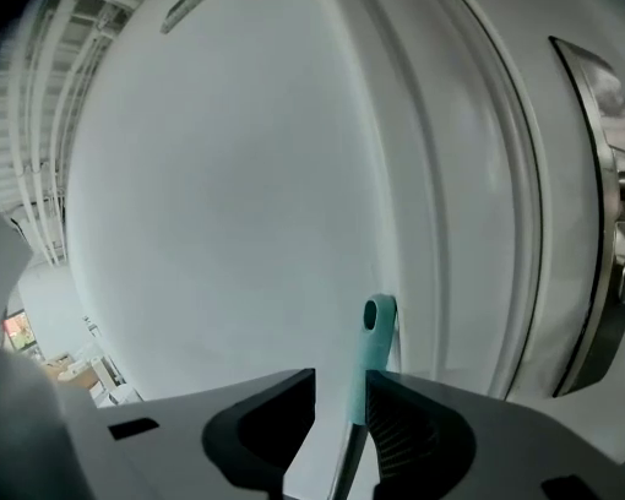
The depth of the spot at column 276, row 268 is fifteen centimetres.
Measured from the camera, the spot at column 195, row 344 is twenty-three centimetres away.
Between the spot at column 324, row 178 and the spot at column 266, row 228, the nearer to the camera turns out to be the spot at column 324, row 178.
